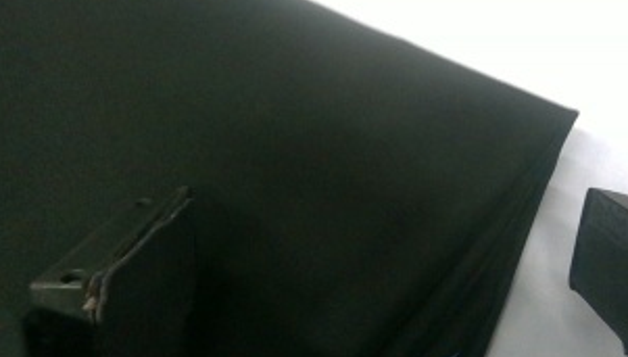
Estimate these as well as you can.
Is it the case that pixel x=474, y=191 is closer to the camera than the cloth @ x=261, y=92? Yes.
